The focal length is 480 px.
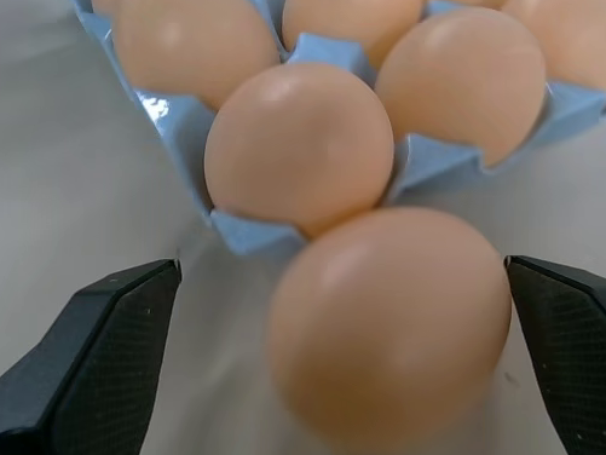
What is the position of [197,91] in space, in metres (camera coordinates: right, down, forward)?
(-0.025, -0.033, 0.116)

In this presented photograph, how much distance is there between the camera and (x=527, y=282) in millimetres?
89

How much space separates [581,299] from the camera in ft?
0.235

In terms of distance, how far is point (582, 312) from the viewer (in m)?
0.072

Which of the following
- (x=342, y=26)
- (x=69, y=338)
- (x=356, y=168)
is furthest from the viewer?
(x=342, y=26)

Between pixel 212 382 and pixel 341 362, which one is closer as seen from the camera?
pixel 341 362

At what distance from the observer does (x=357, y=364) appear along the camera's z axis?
0.072 metres

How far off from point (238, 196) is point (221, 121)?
0.016 m

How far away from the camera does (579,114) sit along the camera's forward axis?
0.403 ft

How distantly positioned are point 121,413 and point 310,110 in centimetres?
6.0

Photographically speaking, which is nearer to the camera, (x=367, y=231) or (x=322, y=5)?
(x=367, y=231)

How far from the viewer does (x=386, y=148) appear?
0.096m

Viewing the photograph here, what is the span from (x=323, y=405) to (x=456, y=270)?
0.031 meters

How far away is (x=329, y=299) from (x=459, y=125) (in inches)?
2.09

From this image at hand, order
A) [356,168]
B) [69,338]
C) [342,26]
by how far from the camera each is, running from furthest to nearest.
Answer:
1. [342,26]
2. [356,168]
3. [69,338]

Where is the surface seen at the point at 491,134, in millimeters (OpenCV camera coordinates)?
(42, -21, 105)

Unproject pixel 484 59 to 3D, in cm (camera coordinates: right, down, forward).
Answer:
(3.9, -3.6, 10.1)

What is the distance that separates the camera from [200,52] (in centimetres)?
11.5

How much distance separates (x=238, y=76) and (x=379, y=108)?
0.040m

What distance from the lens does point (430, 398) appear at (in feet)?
0.243

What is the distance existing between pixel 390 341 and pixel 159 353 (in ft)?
0.143

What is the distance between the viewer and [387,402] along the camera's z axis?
7.3 centimetres

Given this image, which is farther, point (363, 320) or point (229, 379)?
point (229, 379)
